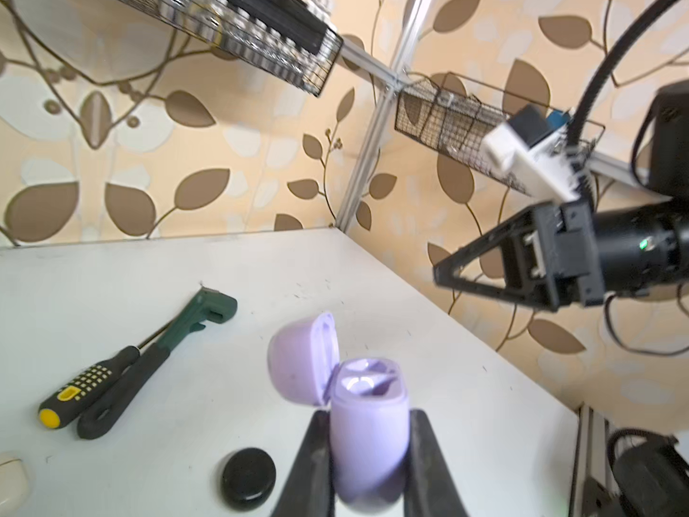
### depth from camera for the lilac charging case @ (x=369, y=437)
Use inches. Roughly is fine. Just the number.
3

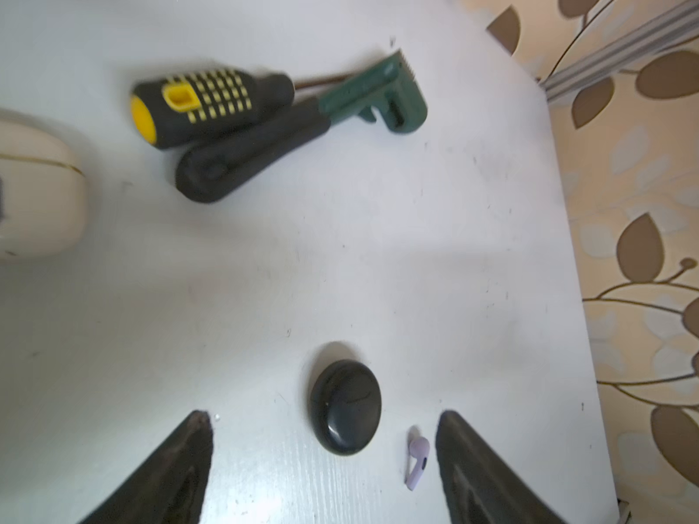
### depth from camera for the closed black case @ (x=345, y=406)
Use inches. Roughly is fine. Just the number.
7

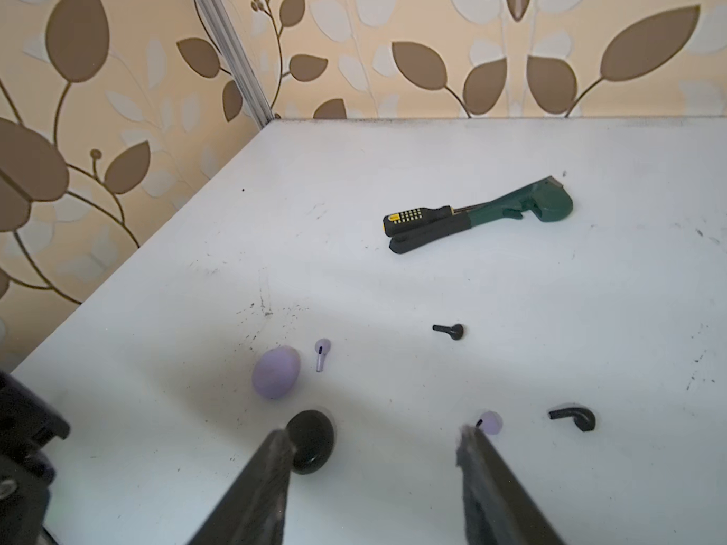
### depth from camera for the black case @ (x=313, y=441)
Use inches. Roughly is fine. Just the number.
13

